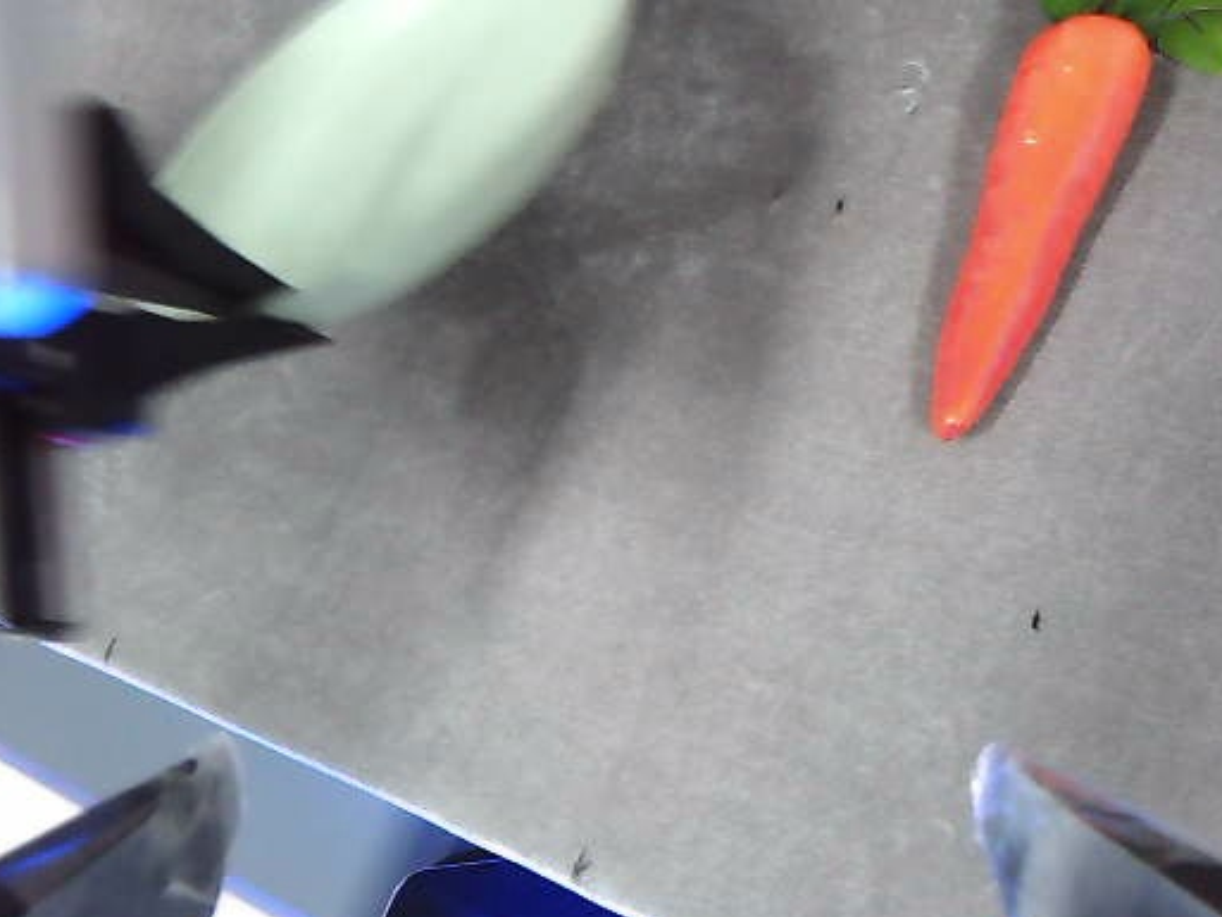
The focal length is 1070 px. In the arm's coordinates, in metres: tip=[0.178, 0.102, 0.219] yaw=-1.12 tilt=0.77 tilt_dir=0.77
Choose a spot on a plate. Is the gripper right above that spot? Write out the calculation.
Plate: at (396, 156)
Spot straight below the gripper: (809, 888)
Error right in the picture ≈ -0.095 m
Error up in the picture ≈ 0.194 m
Picture right, in the arm's axes = (cos(yaw), sin(yaw)) = (cos(-1.12), sin(-1.12)) = (0.436, -0.900)
Picture up, in the arm's axes = (-sin(yaw), cos(yaw)) = (0.900, 0.436)
Move = error right * picture right + error up * picture up = -0.095 * (0.436, -0.900) + 0.194 * (0.900, 0.436) = (0.133, 0.170) m
Target = tip + move = (0.178, 0.102) + (0.133, 0.170) = (0.311, 0.272) m
Distance to move = sqrt(0.133^2 + 0.170^2) = 0.216 m
Lined up (within 0.02 m)? 0.216 >= 0.02, so no
